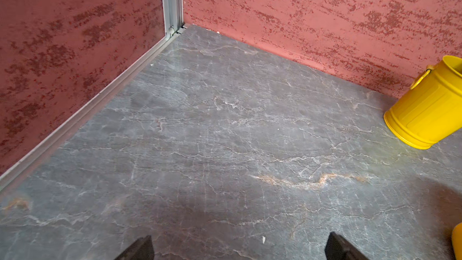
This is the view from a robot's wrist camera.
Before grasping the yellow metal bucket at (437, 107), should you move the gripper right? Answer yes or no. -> Yes
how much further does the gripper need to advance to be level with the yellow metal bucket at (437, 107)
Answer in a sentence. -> The axial distance from the jaws to the yellow metal bucket at (437, 107) is 21.1cm.
